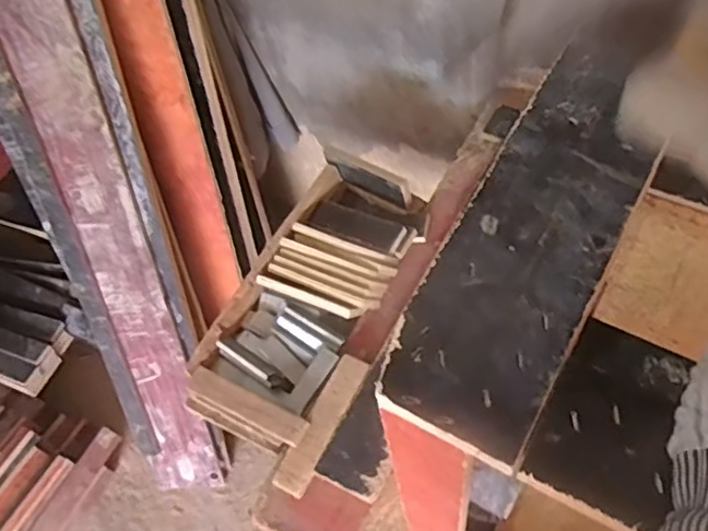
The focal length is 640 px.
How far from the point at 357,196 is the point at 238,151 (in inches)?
13.90

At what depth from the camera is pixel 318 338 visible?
36.24 inches

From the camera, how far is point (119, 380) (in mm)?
1318

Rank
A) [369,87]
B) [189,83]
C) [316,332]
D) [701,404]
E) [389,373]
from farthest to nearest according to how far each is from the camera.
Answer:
[369,87], [189,83], [316,332], [389,373], [701,404]

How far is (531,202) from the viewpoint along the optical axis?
34.8 cm

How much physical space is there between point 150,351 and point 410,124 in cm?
68.7

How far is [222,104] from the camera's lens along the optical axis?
121.2 cm

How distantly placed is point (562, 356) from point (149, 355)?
112.5cm

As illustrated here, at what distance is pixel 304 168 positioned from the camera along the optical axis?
5.182 ft

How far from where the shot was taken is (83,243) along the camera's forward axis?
3.810ft

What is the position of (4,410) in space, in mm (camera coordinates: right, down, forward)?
(-798, 332, 1517)

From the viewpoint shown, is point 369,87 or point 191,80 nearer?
point 191,80

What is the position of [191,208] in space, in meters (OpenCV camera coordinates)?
(-0.317, -0.112, 1.280)

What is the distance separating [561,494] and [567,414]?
0.115ft

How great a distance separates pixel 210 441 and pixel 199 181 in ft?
1.924

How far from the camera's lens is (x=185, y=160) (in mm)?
1209

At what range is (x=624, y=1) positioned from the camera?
19.0 centimetres

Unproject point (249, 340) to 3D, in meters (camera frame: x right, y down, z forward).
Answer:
(-0.152, 0.110, 0.954)

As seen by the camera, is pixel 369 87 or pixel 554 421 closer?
pixel 554 421

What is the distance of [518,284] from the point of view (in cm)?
32.5

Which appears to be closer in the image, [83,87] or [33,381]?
[83,87]

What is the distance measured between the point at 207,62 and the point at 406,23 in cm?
35.5

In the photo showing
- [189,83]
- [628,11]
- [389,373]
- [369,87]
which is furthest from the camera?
[369,87]
